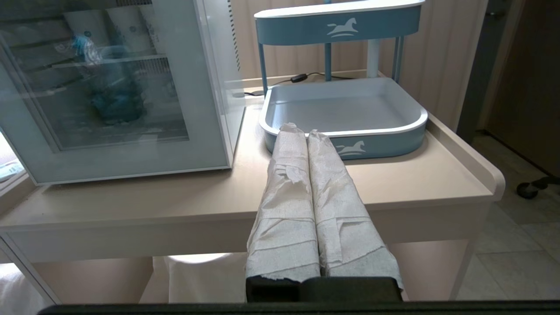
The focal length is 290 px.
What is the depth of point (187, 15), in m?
0.40
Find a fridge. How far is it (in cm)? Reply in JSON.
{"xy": [123, 102], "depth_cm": 47.3}
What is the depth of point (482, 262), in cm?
130.8
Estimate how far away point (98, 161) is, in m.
0.53
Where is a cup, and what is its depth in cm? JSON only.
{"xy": [123, 14], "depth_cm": 40.4}
